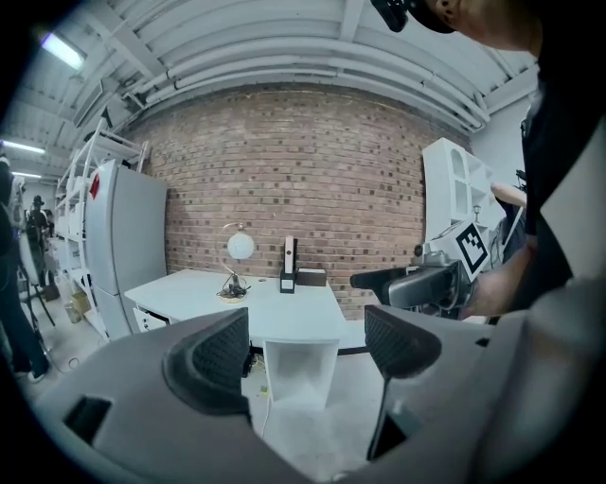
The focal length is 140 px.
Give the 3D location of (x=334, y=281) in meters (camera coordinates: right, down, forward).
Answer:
(0.227, 0.312, 1.062)

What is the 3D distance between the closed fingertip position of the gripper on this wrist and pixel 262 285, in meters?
0.870

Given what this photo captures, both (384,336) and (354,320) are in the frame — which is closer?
(384,336)

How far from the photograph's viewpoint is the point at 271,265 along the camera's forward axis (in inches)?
40.86

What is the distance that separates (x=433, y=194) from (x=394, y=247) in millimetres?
546

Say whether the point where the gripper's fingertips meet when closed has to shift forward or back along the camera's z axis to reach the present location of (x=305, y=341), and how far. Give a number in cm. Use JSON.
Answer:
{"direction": "forward", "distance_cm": 34.5}

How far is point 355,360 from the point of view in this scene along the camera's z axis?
102.1 centimetres

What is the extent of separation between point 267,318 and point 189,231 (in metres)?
1.002

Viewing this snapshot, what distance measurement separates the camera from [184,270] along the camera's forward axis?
963 millimetres

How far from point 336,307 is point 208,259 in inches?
40.05

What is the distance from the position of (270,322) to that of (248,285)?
1.384 ft

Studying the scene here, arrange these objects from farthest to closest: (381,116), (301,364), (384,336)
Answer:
(381,116)
(301,364)
(384,336)

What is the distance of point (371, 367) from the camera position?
92.7cm

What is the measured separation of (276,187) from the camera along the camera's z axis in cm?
99.0

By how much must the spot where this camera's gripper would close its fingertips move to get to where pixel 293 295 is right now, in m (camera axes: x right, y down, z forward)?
(-0.076, 0.258, 0.667)

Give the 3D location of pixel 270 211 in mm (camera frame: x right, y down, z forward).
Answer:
(-251, -214, 1004)

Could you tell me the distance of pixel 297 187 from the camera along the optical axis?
99.4cm

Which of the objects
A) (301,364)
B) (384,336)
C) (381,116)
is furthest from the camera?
(381,116)

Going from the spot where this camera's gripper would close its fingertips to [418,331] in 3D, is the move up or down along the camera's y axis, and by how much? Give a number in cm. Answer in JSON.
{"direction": "up", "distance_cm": 1.8}

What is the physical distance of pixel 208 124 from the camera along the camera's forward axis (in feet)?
3.005

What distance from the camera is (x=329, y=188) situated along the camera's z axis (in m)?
0.999

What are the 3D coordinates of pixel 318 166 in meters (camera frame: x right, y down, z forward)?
(0.100, -0.548, 0.983)

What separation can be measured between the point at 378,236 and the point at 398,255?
25.4 cm

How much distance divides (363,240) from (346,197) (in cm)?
35.2

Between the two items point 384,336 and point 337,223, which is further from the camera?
point 337,223

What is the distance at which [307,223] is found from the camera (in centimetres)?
101.8
